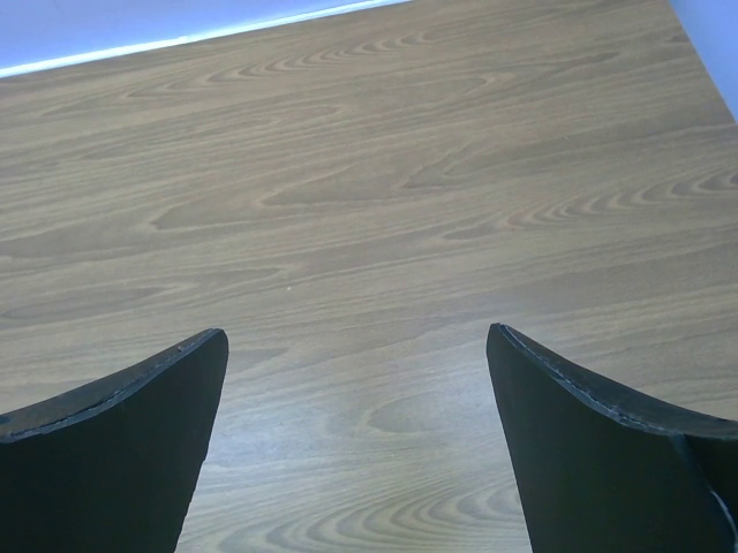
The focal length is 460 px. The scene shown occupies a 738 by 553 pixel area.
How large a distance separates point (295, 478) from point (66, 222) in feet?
1.094

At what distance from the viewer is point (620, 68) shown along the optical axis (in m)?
0.445

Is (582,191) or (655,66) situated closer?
(582,191)

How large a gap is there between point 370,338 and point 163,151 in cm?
29.3

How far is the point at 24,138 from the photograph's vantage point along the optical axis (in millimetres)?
489

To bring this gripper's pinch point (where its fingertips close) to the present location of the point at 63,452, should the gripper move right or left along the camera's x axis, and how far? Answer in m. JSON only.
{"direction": "left", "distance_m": 0.044}

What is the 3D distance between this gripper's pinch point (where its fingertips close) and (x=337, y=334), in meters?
0.226

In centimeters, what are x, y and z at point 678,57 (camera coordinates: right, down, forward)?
(30.3, -22.0, 44.4)

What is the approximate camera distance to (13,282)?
0.421 meters

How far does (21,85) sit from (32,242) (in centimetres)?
22.1

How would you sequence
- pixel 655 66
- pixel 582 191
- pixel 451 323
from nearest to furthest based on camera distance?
pixel 451 323
pixel 582 191
pixel 655 66

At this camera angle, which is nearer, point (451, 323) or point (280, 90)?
point (451, 323)

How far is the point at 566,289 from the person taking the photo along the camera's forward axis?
14.47 inches

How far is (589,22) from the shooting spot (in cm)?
47.2

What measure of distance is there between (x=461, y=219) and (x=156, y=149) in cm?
31.8

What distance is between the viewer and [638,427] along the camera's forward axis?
68 mm

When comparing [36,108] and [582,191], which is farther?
[36,108]

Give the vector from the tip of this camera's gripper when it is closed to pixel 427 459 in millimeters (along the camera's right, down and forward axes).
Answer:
(46, 111, 181)

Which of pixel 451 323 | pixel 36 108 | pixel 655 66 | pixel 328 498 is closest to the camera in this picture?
pixel 328 498

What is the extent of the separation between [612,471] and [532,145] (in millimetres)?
397

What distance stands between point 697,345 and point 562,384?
12.75 inches

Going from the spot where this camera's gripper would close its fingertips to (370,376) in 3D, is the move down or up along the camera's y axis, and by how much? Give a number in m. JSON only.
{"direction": "down", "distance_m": 0.056}

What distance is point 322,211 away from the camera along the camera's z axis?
417 millimetres

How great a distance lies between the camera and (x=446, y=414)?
34.1 centimetres

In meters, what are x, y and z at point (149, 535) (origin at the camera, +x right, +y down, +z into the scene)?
(-0.048, 0.056, 0.098)

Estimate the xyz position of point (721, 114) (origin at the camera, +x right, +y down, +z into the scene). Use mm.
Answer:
(322, -152, 414)

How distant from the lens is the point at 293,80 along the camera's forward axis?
1.579ft
